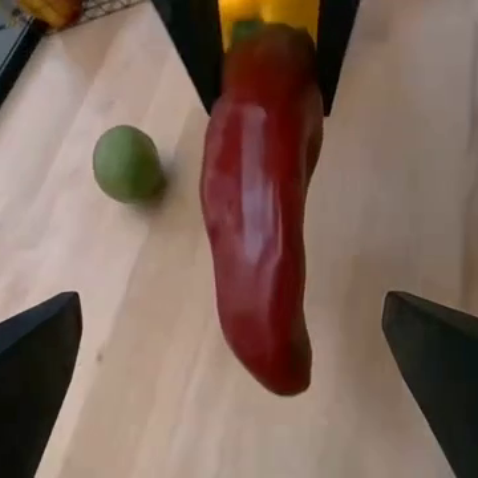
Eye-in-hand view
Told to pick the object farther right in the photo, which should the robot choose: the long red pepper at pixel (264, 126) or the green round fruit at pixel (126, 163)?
the long red pepper
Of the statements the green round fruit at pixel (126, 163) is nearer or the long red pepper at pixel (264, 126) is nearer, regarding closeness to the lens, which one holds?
the long red pepper is nearer
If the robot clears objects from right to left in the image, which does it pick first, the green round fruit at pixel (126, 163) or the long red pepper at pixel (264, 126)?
the long red pepper
